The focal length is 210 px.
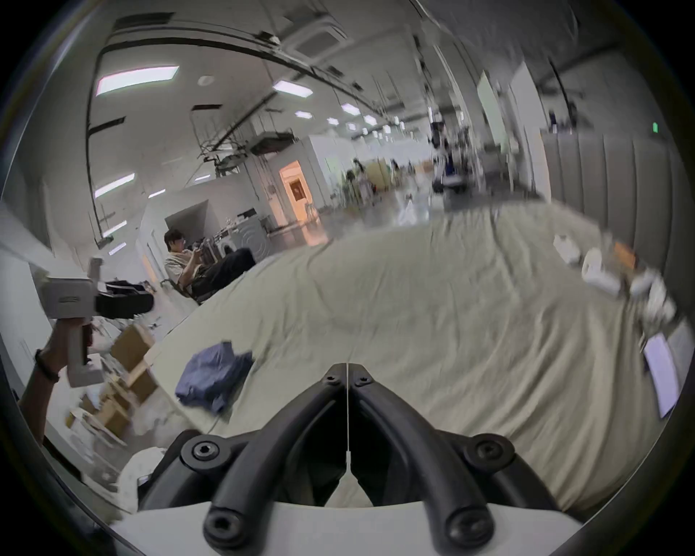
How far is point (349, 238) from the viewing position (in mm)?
1165

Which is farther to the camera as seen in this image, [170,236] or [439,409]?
[170,236]

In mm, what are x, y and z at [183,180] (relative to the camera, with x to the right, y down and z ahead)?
(-5569, -3327, 4964)

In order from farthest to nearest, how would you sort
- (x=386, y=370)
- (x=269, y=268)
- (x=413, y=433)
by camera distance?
1. (x=269, y=268)
2. (x=386, y=370)
3. (x=413, y=433)

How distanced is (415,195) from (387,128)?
10.748ft

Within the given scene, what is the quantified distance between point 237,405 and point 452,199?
4019 mm

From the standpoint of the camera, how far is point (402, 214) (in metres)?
3.539

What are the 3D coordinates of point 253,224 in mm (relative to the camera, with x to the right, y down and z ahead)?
(-1403, -802, 2780)

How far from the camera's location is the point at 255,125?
5.730 m

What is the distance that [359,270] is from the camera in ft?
2.397

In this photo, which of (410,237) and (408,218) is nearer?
(410,237)

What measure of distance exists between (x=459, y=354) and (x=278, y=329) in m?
0.465

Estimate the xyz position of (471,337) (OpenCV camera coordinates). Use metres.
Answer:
(0.227, 0.108, 0.323)

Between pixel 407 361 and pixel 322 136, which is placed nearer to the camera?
pixel 407 361

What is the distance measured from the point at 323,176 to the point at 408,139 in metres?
3.247

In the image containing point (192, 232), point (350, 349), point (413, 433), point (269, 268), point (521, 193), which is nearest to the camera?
point (413, 433)

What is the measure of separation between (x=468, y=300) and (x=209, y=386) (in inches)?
23.55

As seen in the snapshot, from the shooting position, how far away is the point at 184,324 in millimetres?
872

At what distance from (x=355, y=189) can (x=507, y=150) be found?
14.903ft

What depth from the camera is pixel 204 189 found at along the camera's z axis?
577.8cm

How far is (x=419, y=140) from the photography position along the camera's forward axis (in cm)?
556.7

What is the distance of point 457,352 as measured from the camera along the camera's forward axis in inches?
12.26

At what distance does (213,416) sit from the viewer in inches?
12.48
